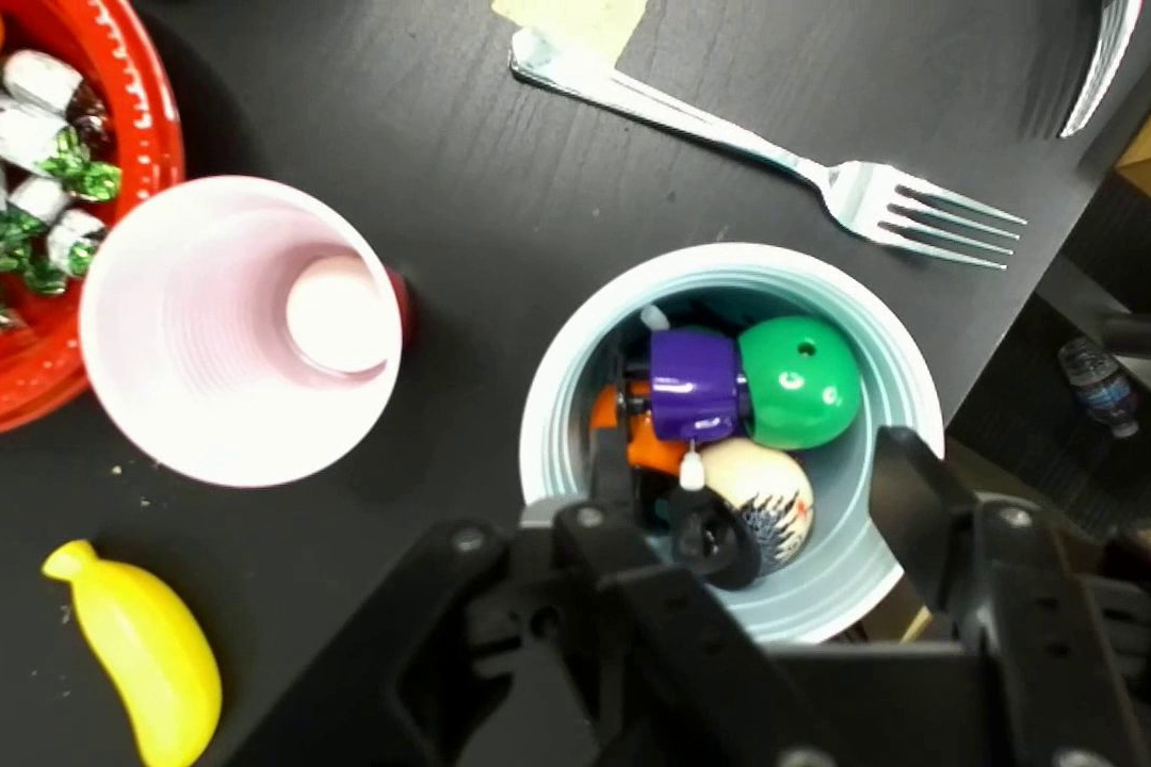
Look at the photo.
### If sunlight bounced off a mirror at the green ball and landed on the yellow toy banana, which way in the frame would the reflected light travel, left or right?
left

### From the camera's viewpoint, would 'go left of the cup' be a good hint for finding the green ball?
no

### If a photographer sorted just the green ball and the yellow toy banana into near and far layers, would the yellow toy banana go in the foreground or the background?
the background

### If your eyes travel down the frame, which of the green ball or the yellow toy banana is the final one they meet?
the yellow toy banana

